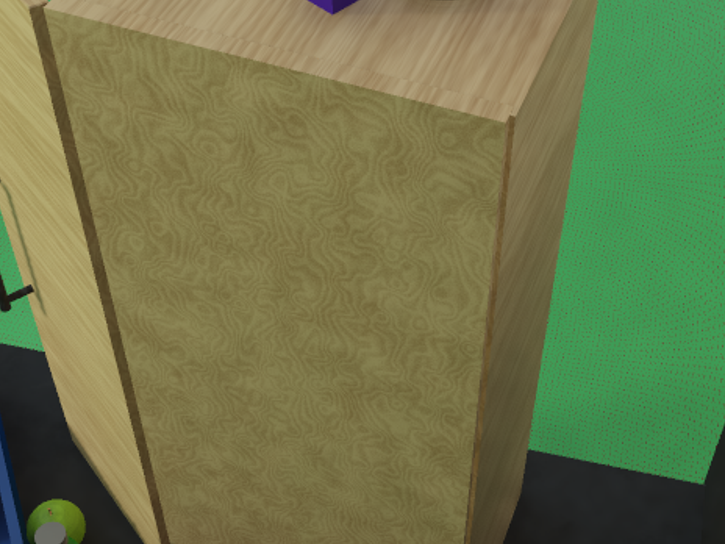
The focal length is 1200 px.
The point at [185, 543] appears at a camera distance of 1227 mm.
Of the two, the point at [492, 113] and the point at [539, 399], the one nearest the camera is the point at [492, 113].
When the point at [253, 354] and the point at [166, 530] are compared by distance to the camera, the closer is the point at [253, 354].
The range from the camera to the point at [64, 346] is 1196 mm.
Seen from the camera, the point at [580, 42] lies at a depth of 864 mm.
